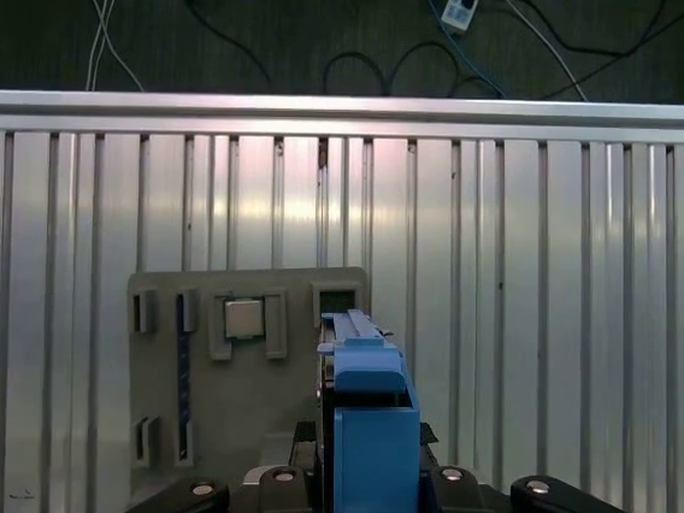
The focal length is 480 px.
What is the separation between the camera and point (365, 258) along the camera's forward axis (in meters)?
0.430

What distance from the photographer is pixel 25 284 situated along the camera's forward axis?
0.411 metres

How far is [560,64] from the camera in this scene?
1.331 metres

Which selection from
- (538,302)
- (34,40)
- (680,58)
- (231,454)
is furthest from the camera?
(680,58)

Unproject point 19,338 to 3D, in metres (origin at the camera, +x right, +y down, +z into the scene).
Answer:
(-0.284, 0.073, 0.409)

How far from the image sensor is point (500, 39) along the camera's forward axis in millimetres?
1321

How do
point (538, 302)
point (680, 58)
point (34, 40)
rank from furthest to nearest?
point (680, 58), point (34, 40), point (538, 302)

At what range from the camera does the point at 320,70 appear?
1.291m

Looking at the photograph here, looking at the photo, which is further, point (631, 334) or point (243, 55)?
point (243, 55)

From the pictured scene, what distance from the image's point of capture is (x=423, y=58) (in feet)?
4.286

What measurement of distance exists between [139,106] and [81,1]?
45.13 inches

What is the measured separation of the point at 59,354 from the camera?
16.16 inches

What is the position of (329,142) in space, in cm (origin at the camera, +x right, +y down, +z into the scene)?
(-1.1, -10.2, 43.0)

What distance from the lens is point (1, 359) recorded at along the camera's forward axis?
0.411 meters

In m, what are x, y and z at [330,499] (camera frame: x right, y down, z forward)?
(-0.003, 0.060, 0.118)

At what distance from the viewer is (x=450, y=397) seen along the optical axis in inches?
16.85

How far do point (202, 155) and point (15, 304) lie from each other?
21.1 cm

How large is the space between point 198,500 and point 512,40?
1472mm

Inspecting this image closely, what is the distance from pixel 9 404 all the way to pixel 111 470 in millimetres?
107

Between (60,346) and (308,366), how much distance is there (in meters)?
0.220

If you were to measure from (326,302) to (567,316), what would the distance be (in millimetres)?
220

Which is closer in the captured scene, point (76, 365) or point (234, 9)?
point (76, 365)
